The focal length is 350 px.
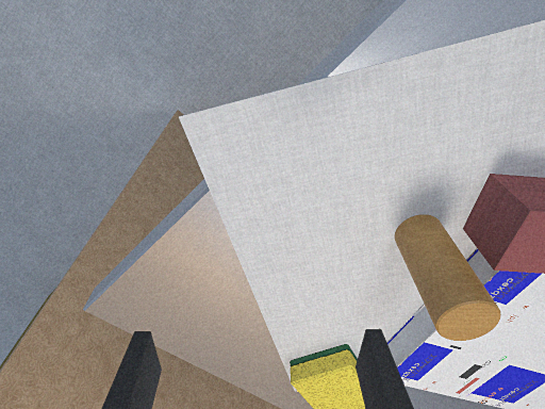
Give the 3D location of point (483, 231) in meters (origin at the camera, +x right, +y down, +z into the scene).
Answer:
(0.144, 0.018, 0.235)

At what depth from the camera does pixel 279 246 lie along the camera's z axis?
0.269 meters

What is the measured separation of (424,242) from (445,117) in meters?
0.080

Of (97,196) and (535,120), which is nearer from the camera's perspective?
(535,120)

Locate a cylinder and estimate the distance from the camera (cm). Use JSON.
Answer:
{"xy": [445, 280], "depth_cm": 20.1}

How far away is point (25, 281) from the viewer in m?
1.606

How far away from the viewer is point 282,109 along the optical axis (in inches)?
8.19

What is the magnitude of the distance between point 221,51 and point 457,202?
3.207ft

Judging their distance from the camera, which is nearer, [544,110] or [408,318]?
[544,110]

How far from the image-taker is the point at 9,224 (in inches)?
55.88

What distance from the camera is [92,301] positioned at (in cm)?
30.6

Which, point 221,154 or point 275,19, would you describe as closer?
point 221,154

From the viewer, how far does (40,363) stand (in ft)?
1.411

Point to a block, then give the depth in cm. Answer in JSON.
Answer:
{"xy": [510, 223], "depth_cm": 21.1}

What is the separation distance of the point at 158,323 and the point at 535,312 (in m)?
0.318

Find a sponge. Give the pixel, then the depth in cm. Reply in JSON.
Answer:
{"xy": [328, 378], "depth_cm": 32.8}

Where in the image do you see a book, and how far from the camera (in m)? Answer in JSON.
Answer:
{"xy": [489, 358], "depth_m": 0.305}

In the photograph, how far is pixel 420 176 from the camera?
0.769ft

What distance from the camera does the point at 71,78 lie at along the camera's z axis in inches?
43.23

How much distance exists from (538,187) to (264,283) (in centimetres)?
20.5

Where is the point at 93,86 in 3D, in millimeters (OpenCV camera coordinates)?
(-578, -379, 1113)
